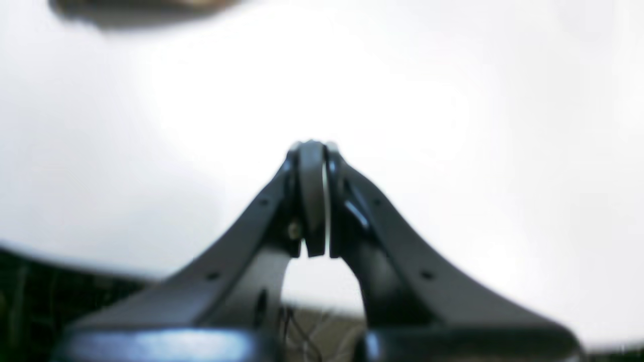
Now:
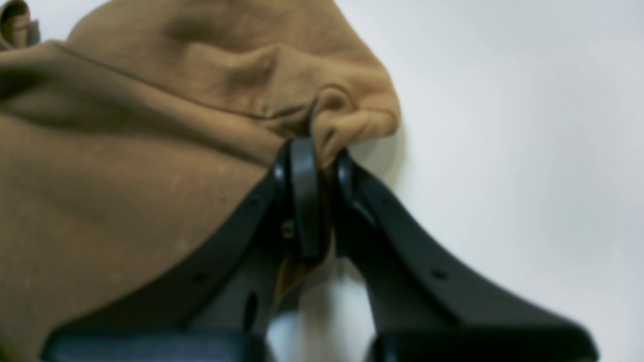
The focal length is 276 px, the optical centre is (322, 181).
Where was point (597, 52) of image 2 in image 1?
out of view
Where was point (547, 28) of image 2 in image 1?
out of view
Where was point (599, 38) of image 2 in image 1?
out of view
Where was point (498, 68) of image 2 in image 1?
out of view
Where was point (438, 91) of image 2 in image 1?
out of view
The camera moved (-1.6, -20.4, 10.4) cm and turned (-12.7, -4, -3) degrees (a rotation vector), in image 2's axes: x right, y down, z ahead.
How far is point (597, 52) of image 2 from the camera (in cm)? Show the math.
In image 1: out of view, so can't triangulate
Depth by eye ≈ 11.5 cm
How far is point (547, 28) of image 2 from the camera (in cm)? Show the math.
In image 1: out of view, so can't triangulate
Depth by eye ≈ 11.7 cm
